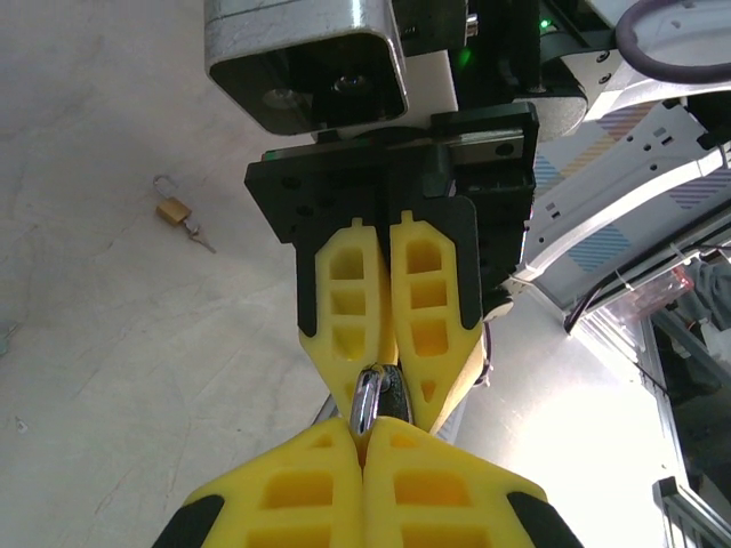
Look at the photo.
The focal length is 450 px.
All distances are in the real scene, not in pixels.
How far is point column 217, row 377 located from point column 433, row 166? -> 29.8 cm.
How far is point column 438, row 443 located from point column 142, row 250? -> 38.4 cm.
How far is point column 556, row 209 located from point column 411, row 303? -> 35.6 cm.
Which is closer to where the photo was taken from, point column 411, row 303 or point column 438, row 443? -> Point column 438, row 443.
